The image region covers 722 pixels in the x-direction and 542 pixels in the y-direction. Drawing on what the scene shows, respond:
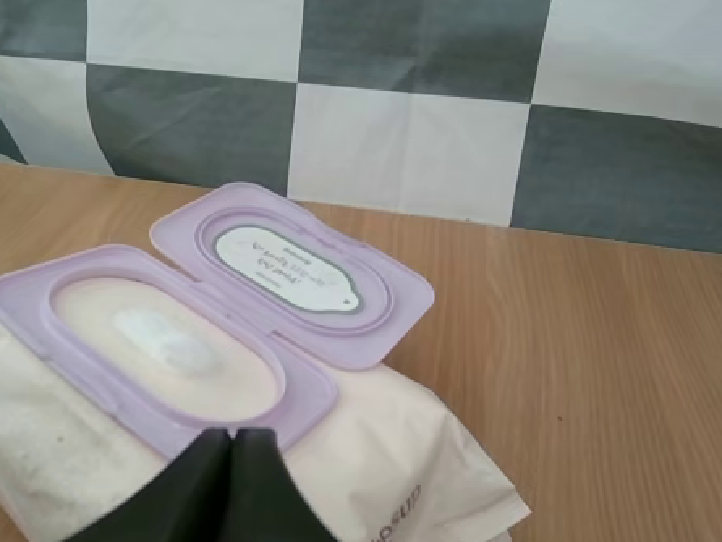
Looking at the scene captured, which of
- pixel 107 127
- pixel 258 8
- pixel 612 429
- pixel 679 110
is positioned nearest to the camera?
pixel 612 429

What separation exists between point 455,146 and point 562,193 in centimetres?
7.6

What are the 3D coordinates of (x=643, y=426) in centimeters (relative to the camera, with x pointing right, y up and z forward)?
(12.6, -7.0, 28.8)

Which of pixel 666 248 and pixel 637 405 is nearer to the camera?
pixel 637 405

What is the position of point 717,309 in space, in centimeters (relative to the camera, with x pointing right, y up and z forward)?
(20.1, -2.2, 36.9)

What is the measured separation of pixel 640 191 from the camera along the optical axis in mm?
417

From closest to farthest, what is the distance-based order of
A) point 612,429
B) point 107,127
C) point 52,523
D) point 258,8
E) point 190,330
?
1. point 52,523
2. point 190,330
3. point 612,429
4. point 258,8
5. point 107,127

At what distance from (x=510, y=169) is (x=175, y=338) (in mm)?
291

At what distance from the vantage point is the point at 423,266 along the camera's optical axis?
38.6cm

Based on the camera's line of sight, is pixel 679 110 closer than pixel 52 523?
No

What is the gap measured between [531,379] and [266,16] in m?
0.286

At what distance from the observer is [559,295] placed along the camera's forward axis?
0.371 meters

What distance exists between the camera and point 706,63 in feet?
1.227

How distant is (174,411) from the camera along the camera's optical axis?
0.168m

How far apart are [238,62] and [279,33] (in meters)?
0.034

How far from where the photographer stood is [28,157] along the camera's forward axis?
486 millimetres

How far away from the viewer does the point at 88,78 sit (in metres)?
0.442

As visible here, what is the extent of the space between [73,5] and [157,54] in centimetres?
6.8

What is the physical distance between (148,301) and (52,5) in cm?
32.5

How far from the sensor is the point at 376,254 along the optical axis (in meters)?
0.268

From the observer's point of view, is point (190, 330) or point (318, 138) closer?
point (190, 330)

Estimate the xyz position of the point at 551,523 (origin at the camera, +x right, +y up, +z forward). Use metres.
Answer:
(0.072, -0.097, 0.243)

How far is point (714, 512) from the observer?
25.3 cm
